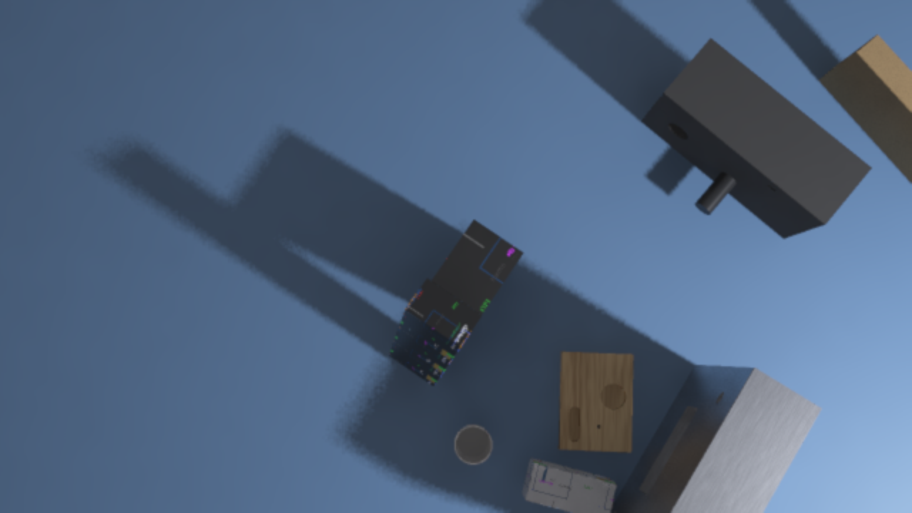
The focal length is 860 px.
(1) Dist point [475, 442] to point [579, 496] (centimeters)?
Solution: 12.7
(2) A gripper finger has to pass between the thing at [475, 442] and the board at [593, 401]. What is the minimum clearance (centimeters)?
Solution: 7.5
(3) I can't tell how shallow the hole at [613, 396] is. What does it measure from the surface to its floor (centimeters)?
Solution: 0.7
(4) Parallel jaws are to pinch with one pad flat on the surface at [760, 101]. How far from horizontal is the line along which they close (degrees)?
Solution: 90
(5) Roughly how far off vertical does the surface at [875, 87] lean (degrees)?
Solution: 0
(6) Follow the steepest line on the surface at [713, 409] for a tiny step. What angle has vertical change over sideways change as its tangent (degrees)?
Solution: 90
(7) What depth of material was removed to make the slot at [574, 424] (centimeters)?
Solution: 0.8
